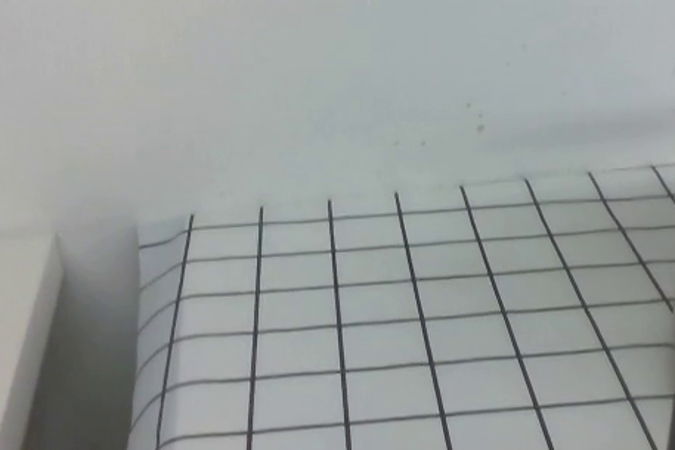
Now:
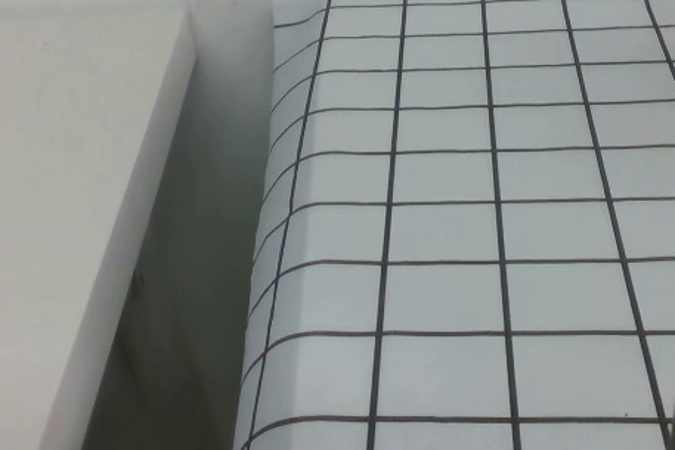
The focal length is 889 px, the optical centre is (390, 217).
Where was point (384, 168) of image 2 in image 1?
[244, 395]
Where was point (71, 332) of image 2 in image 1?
out of view
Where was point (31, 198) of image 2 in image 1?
out of view
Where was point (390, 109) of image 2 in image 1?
[248, 332]
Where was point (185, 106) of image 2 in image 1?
[51, 318]
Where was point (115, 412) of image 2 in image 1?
out of view
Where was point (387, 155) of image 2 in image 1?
[246, 380]
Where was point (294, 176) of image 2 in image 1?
[160, 406]
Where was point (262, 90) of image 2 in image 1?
[127, 299]
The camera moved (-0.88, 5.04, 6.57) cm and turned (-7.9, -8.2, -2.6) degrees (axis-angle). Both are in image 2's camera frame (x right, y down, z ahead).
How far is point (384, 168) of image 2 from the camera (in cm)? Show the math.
Match in image 1: (244, 395)
Lens distortion: small
Without the rotation = (244, 395) rotated by (7.9, 8.2, 2.6) degrees = (369, 265)
Parallax in y = 265 - 168 = 97 px
Pixels from centre = 265 - 217 = 48 px
Depth = (focal length * move down - pixels from centre * move ahead) / parallax = (889 * 5.04 - 48 * 6.57) / 97 = (4480.56 - 315.36) / 97 = 4165.2 / 97 = 42.9 cm
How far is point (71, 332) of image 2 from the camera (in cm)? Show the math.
Match in image 1: out of view, so can't triangulate
Depth ~ 36.2 cm
